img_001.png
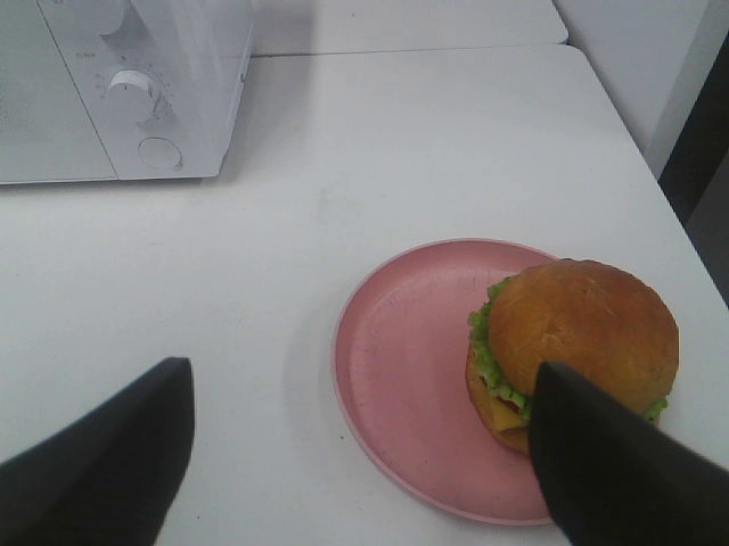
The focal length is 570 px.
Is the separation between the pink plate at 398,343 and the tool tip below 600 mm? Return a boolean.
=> True
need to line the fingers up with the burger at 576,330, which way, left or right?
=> Right
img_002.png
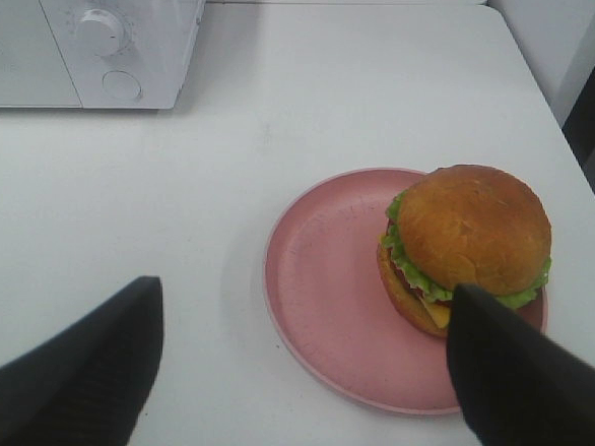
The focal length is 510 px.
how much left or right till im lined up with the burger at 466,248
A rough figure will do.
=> Right 87 mm
